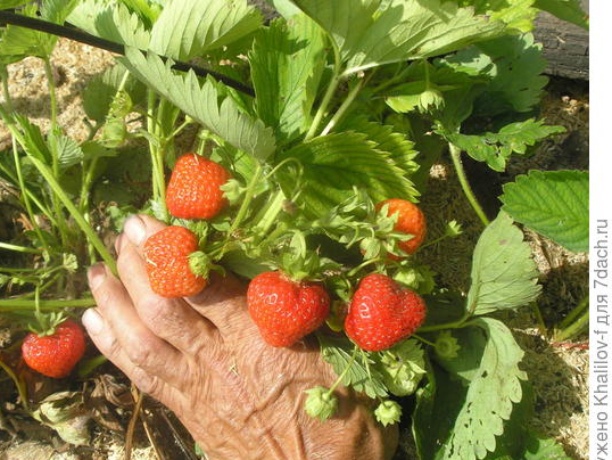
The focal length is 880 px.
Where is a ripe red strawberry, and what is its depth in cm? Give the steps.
Location: (286, 307)
Edges: (247, 300), (327, 315)
Span in pixels = sqrt((327 - 247)^2 + (315 - 300)^2) = 81 px
Physical span: about 3.9 cm
Distance = focal length * physical span / span in pixels = 880 * 3.9 / 81 = 42.4 cm
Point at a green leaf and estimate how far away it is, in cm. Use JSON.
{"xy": [470, 405], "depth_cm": 48.6}
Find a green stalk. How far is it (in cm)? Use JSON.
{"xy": [46, 171], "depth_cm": 48.5}
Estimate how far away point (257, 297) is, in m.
0.423
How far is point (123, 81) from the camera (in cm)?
50.9
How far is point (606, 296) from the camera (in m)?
0.524
